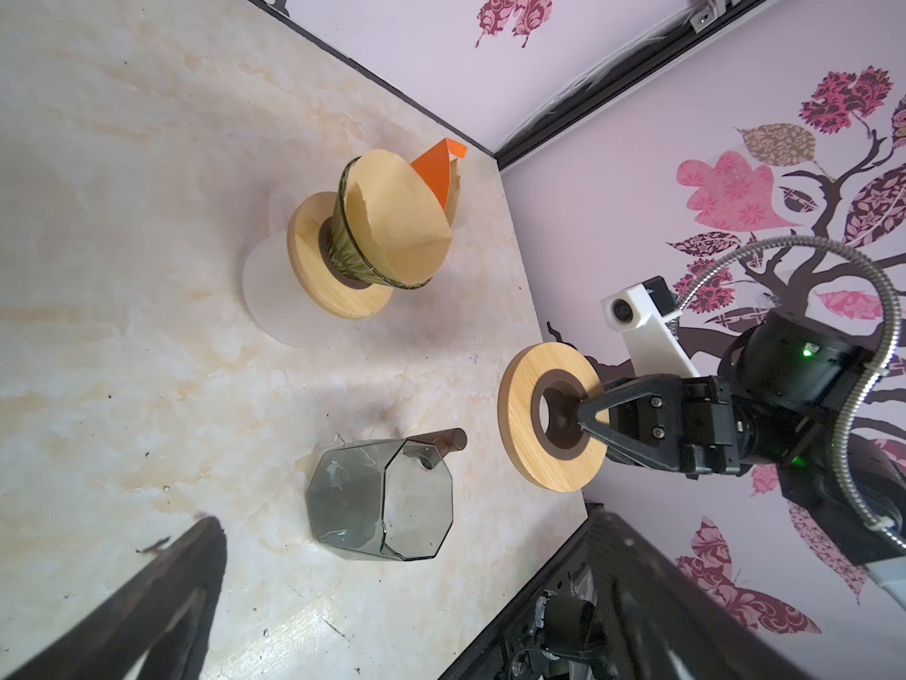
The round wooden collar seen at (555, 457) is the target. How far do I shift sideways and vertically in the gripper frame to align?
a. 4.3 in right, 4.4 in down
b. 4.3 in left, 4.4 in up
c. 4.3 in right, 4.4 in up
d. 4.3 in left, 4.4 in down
a.
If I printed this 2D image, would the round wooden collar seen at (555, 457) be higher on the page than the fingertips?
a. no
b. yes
b.
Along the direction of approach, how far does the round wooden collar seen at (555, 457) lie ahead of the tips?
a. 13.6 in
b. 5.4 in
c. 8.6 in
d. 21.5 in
b.
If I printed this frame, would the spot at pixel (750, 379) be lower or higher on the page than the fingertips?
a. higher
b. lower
a.
